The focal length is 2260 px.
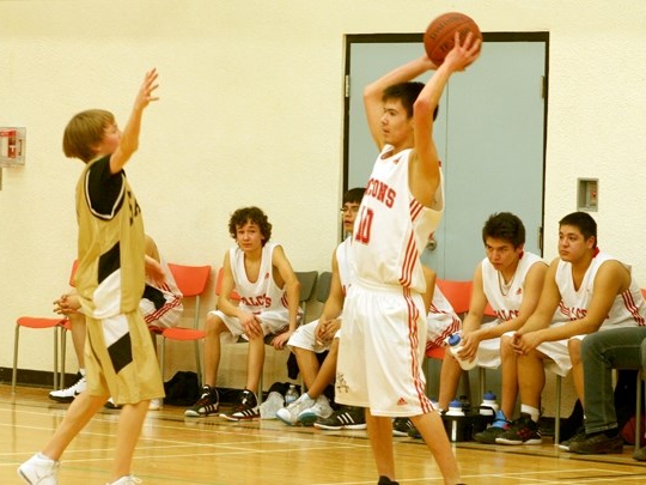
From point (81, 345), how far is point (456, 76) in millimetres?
3319

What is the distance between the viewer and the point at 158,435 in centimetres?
1277

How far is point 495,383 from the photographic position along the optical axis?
1448 centimetres

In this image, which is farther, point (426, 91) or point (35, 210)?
point (35, 210)

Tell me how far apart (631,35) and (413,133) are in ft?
18.1

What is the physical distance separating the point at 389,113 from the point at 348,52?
22.9 ft

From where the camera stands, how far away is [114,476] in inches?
328

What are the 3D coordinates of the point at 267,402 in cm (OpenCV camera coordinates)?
(-36, 104, 1463)

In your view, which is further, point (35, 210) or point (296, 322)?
point (35, 210)

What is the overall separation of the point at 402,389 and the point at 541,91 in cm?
647

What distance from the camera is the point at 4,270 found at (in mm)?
17587

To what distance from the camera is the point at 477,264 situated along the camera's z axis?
48.6ft

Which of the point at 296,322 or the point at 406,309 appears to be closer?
the point at 406,309

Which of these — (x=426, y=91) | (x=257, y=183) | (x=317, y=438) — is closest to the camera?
(x=426, y=91)

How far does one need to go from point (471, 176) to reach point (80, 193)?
6550mm

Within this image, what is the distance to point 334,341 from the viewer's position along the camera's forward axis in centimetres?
1402

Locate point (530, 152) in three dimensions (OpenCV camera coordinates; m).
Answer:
(1.33, -0.58, 14.48)

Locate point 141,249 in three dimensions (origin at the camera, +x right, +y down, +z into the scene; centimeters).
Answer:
(-69, 3, 866)

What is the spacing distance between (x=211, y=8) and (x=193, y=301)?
2.10 meters

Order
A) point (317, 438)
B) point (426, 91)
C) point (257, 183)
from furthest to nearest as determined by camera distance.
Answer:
point (257, 183), point (317, 438), point (426, 91)

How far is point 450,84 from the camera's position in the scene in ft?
48.9

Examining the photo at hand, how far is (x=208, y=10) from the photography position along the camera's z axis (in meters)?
16.2

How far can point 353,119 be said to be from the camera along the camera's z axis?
50.8ft
